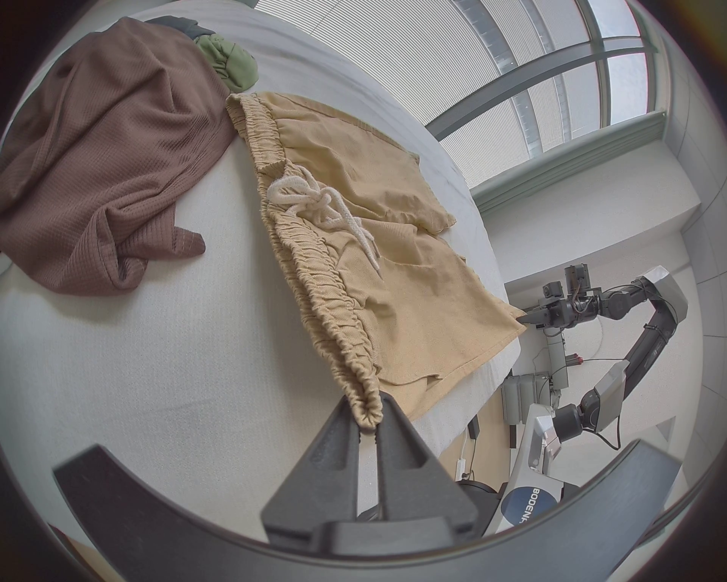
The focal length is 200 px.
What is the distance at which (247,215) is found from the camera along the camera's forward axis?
0.14m

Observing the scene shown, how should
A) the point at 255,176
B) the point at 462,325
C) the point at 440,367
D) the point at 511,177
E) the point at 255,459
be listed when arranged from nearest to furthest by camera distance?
the point at 255,459 < the point at 255,176 < the point at 440,367 < the point at 462,325 < the point at 511,177

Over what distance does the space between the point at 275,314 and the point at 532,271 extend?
2210 mm

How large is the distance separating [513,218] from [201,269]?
2.35m

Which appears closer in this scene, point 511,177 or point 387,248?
point 387,248

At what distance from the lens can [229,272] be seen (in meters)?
0.12

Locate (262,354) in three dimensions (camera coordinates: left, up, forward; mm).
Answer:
(70, -44, 125)

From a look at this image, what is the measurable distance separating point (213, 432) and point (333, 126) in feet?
1.14

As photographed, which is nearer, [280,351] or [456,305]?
[280,351]

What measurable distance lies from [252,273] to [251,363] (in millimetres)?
67

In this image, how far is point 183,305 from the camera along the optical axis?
0.10m

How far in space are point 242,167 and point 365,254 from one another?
0.487 feet

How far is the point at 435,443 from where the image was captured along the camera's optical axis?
8.65 inches

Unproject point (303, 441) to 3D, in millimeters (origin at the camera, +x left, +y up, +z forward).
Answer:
(45, -112, 121)

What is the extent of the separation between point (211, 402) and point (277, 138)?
0.21 meters

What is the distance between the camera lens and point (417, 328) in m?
0.23

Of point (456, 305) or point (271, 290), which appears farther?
point (456, 305)

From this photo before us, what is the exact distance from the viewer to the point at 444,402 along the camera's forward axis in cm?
25.7

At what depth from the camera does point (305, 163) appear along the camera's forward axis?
15.7 cm

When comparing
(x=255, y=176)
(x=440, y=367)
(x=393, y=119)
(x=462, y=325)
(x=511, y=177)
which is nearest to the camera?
(x=255, y=176)

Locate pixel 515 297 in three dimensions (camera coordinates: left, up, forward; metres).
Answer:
(-1.919, -0.079, 2.091)

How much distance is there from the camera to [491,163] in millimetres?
1308

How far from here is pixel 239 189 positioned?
0.14m
